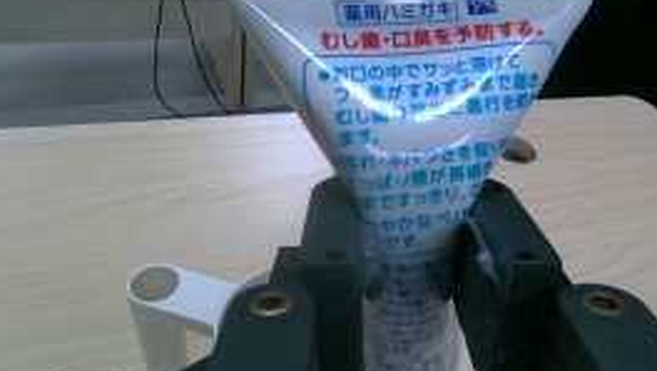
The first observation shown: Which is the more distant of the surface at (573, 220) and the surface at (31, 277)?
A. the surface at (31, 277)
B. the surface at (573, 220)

B.

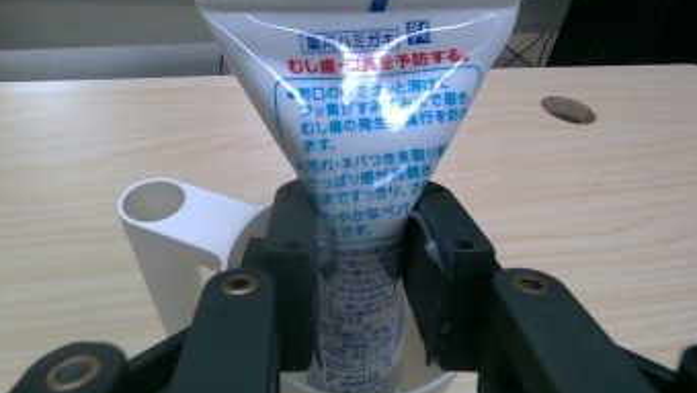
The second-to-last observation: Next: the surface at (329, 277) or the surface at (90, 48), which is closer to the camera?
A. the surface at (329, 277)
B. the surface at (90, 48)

A.

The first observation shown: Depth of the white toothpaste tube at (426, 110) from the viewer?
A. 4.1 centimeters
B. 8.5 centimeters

B.

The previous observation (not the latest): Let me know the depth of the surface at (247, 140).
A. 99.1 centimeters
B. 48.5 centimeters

B.

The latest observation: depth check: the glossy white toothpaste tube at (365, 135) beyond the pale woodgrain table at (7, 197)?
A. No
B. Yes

A.

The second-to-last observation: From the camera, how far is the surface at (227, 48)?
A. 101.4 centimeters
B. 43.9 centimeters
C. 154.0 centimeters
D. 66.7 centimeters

C.

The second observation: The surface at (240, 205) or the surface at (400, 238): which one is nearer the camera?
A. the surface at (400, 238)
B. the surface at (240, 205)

A.

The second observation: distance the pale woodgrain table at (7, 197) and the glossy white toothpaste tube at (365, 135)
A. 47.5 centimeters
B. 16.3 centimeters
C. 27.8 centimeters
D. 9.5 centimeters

C.

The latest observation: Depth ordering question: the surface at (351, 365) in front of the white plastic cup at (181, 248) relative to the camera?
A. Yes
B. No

A.

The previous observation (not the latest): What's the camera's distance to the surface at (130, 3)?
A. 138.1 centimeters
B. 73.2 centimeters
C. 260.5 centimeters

A.

